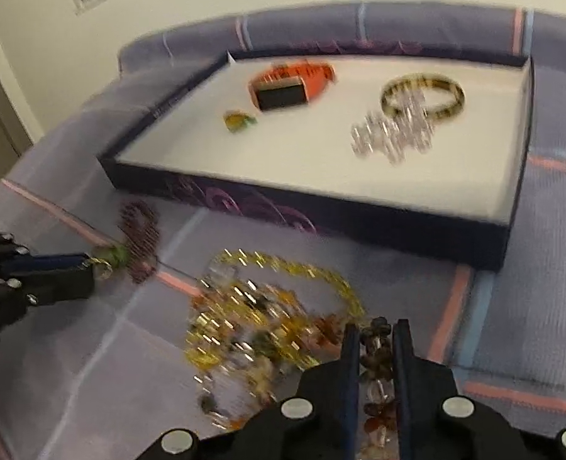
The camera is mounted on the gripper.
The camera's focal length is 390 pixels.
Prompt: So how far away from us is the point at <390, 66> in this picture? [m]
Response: 0.292 m.

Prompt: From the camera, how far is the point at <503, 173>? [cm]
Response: 19.1 cm.

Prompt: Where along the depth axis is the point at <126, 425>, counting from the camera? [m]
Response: 0.155 m.

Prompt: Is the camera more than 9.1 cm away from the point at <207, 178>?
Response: Yes.

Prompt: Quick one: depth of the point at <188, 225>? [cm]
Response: 24.0 cm.

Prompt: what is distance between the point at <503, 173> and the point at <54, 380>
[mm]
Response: 289 mm.

